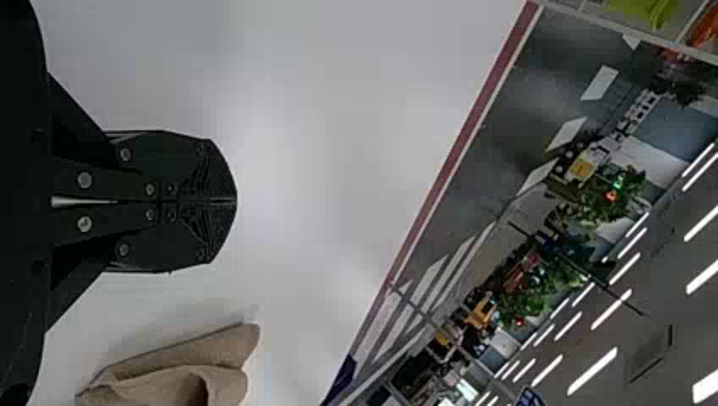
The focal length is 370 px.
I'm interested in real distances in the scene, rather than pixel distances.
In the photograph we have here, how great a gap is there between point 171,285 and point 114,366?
0.085 meters

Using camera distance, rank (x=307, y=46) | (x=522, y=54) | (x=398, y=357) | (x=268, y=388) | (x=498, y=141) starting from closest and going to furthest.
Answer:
(x=307, y=46) < (x=268, y=388) < (x=522, y=54) < (x=498, y=141) < (x=398, y=357)

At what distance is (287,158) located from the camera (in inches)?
12.33

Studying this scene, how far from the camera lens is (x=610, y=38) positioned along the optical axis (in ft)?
14.792

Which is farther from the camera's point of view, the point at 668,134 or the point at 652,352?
the point at 668,134

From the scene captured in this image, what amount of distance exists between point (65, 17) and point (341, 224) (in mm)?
335

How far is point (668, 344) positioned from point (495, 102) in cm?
379.2

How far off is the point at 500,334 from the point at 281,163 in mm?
10997

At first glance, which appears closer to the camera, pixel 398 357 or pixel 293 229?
pixel 293 229

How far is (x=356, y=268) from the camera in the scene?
1.901 ft

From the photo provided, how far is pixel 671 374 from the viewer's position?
388.8 cm

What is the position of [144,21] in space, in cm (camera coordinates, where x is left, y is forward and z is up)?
(10.5, 17.8, 8.9)

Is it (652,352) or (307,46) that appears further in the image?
(652,352)

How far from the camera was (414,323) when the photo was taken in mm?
6150

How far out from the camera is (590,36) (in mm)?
3841

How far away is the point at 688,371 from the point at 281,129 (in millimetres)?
5126

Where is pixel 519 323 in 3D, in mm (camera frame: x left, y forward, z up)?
(-4200, 9588, -3228)

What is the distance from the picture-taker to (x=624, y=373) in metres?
4.740

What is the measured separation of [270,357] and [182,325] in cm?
23.1

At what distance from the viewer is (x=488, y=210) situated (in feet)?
17.027

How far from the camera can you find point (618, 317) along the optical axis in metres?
6.175

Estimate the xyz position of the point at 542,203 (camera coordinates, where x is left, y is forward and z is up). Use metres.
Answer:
(-4.086, 8.133, -0.055)

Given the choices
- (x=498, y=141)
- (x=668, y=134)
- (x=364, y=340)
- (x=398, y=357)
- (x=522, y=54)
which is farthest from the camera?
(x=668, y=134)
